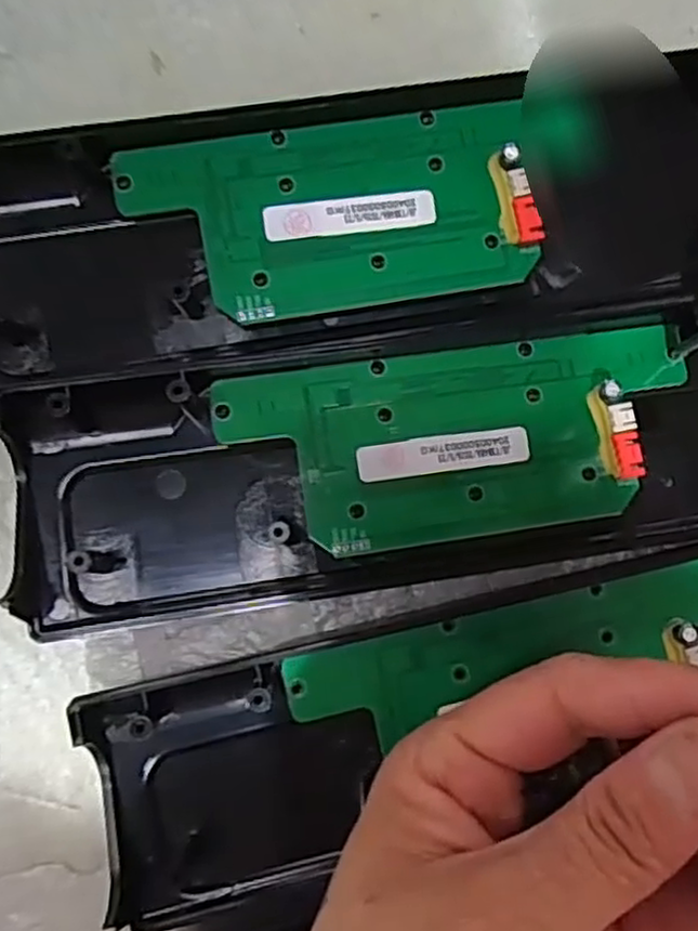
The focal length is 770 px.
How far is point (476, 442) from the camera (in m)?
0.216
